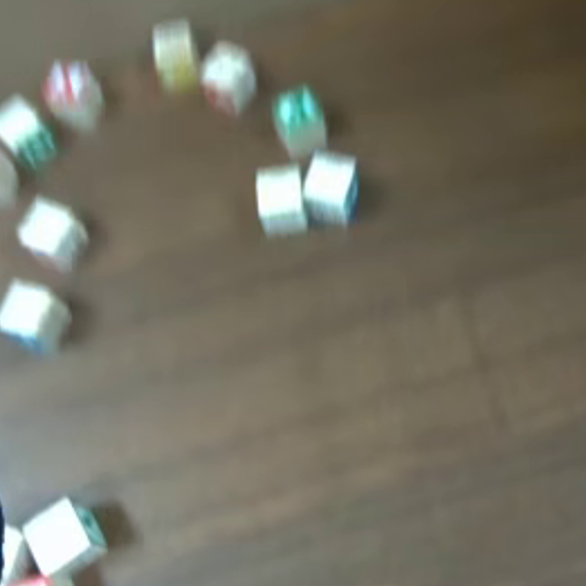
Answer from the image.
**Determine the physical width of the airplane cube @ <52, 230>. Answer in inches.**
1.8

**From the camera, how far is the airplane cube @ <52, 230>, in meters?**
0.498

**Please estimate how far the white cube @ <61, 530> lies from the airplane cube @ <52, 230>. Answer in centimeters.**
20.0

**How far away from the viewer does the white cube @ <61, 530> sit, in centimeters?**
40.8

